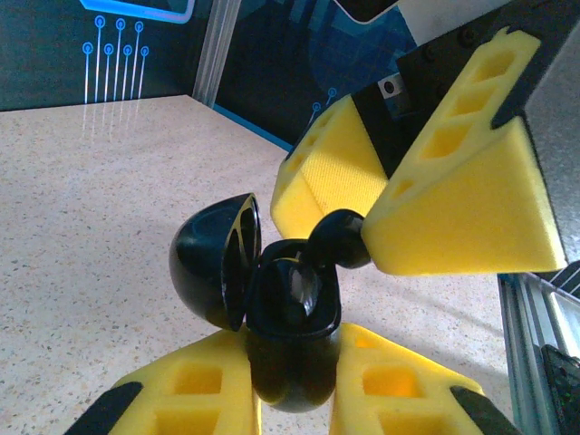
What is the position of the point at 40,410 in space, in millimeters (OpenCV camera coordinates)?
(-155, 120, 217)

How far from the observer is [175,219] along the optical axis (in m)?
0.412

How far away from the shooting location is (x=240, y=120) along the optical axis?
2.576ft

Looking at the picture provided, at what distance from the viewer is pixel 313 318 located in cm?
6.9

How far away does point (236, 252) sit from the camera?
76 mm

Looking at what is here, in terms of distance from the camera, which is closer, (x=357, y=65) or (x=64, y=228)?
(x=64, y=228)

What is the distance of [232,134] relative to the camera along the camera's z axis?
0.674 meters

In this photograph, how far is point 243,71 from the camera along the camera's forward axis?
755 millimetres

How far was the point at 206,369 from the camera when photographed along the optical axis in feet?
0.221

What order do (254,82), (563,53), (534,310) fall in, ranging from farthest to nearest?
(254,82) > (534,310) > (563,53)

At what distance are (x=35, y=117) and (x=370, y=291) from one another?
505 mm

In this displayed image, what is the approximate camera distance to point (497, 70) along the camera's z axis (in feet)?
0.277

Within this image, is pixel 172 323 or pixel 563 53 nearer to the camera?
pixel 563 53

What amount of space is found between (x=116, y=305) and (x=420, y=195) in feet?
0.955

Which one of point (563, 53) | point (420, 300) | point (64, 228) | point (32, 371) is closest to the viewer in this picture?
point (563, 53)

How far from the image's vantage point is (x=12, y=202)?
343mm

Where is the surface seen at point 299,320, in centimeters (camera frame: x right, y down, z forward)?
(0.2, 2.0, 6.7)

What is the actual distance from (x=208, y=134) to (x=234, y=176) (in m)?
0.140

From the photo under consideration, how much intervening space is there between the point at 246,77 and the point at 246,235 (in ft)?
2.408

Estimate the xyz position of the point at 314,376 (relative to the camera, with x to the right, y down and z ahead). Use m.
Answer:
(0.005, 0.032, 0.070)

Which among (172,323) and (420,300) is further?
(420,300)

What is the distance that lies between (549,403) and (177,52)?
0.789 meters

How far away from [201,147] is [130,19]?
23.2cm
